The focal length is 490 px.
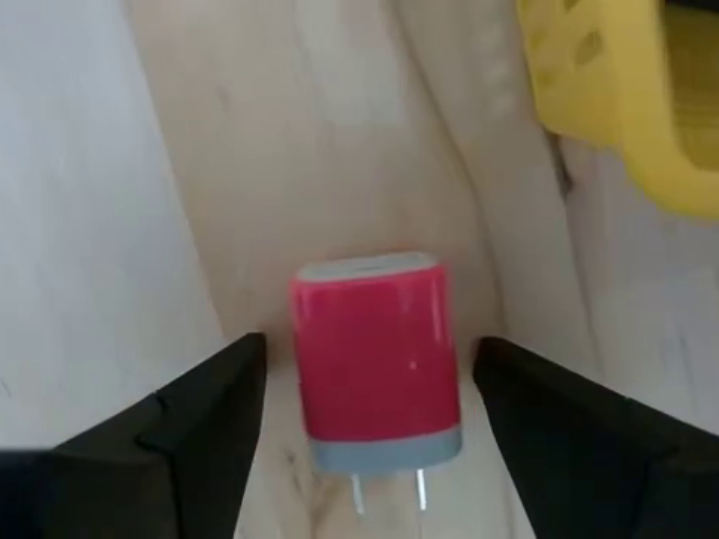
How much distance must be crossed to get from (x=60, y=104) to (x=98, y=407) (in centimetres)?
6.6

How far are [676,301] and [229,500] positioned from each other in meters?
0.097

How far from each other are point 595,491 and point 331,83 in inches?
3.25

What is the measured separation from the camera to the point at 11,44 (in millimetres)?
93

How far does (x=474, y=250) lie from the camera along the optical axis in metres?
0.103

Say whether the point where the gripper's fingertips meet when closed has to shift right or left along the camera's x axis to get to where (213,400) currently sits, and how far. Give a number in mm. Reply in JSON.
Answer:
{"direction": "left", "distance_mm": 26}

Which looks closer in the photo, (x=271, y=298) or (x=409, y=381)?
(x=409, y=381)

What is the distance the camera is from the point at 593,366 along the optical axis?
10.8cm

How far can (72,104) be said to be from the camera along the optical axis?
0.095 metres

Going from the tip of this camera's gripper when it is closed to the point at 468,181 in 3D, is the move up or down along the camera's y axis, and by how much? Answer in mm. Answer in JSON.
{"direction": "up", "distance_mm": 37}

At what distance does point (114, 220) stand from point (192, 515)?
0.064m

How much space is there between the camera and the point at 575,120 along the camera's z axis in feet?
0.250

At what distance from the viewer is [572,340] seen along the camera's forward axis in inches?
4.20

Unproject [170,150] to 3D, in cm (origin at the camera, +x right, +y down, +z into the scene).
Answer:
(-3.9, -2.4, 9.7)

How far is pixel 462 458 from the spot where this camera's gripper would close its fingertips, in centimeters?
3.0

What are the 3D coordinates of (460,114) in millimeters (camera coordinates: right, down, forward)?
(20, -31, 98)

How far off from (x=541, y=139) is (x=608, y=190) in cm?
1.7

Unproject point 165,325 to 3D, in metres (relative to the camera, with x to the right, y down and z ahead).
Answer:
(-0.042, 0.012, 0.104)

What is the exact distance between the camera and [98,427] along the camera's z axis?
62mm

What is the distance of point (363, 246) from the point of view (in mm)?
102

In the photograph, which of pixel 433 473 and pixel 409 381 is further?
pixel 433 473

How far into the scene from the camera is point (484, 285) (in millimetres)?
104

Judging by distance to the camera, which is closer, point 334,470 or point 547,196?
point 334,470

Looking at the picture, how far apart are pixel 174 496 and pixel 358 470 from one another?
0.102 ft

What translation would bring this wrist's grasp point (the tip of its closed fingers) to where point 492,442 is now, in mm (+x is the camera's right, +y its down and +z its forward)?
(25, 20, 1)
